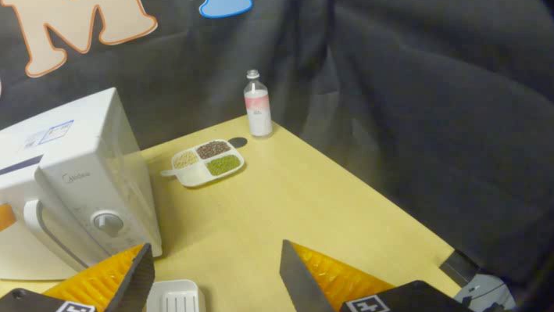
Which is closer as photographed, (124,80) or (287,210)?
(287,210)

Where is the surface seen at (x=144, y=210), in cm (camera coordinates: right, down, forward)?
(-19.4, 9.7, 33.0)

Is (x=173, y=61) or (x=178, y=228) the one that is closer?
(x=178, y=228)

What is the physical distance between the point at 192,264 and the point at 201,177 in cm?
22.8

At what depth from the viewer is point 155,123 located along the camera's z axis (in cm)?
61.9

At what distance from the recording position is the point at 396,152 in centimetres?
86.1

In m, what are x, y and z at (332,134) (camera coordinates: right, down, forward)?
(0.221, -0.093, 0.965)

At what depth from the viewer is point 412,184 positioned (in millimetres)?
856

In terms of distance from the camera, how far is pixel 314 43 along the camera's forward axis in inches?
30.00

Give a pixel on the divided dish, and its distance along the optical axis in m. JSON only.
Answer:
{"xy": [209, 162], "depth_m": 0.557}

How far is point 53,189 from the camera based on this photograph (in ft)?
0.65

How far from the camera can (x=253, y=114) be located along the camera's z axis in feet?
1.98

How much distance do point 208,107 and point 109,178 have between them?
0.49m

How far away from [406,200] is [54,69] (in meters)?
1.26

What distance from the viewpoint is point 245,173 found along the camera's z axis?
1.757 ft

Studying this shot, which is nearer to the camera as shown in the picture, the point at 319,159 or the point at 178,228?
the point at 178,228

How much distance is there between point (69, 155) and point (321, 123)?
846 millimetres

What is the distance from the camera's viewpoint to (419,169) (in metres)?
0.81
